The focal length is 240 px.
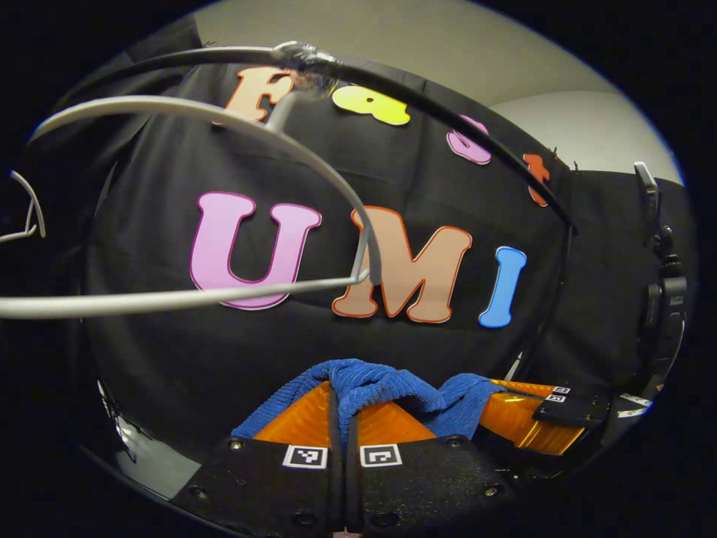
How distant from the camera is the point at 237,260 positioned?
495mm

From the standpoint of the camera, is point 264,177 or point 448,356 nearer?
point 264,177

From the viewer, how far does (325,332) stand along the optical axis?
0.536m

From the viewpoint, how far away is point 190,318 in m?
0.446

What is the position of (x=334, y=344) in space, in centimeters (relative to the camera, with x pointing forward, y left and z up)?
(54.4, 5.6, -20.4)

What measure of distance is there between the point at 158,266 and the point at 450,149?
2.843 ft

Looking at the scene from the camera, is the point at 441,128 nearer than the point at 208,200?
No

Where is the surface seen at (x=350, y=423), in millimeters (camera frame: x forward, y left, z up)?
(85, 2, -77)

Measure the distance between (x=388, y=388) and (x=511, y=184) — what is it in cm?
84.1

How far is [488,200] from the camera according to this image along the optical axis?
24.61 inches

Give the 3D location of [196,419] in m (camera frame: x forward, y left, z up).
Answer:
(0.439, 0.465, -0.503)

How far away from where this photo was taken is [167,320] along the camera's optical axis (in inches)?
16.75

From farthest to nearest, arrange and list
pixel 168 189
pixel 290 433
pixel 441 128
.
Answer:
1. pixel 441 128
2. pixel 168 189
3. pixel 290 433

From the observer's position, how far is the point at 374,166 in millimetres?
537

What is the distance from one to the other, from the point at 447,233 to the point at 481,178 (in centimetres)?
26.4

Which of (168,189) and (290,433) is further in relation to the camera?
(168,189)

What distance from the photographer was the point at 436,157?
1.884 feet

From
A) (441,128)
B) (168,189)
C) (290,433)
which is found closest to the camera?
(290,433)

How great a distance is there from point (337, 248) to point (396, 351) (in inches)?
13.09

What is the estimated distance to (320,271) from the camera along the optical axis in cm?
55.0

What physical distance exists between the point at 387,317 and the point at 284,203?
39.4 cm

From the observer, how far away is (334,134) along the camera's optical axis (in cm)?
51.5

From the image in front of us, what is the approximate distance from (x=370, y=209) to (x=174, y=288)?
51.1cm
